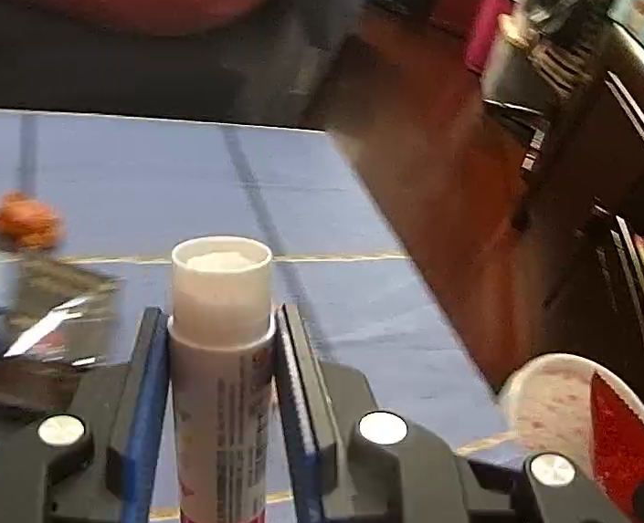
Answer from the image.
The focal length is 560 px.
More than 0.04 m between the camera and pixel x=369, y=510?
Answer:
yes
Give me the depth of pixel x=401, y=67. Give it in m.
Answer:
2.12 m
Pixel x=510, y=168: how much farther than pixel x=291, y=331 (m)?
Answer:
1.72 m
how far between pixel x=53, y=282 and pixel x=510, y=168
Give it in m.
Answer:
1.77 m
